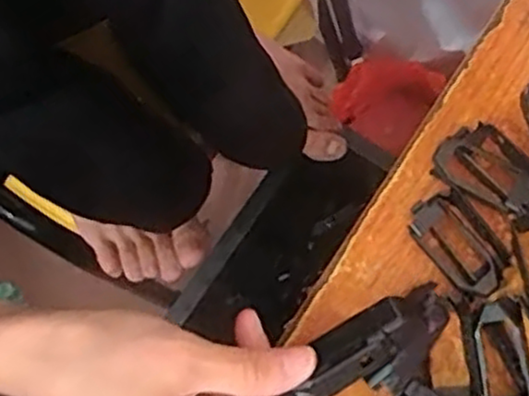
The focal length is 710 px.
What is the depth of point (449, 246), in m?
0.321
